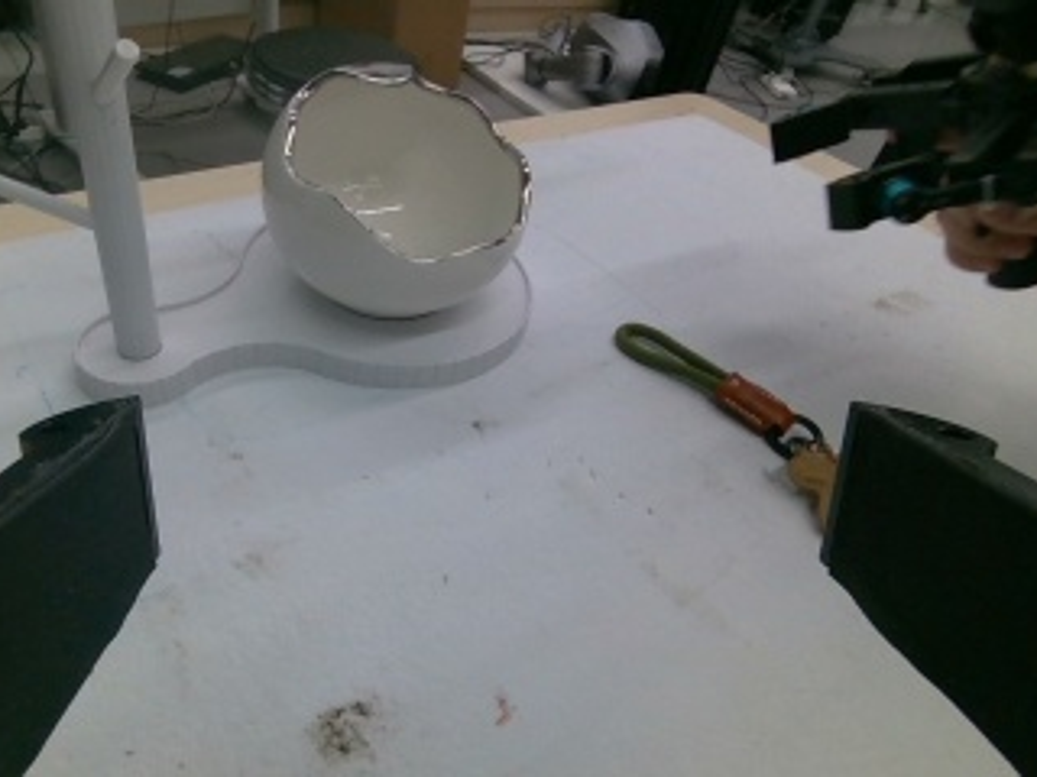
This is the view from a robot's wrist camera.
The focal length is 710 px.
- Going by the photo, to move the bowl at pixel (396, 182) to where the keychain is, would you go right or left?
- right
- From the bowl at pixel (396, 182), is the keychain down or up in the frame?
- down
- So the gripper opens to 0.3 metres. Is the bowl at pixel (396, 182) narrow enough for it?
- yep
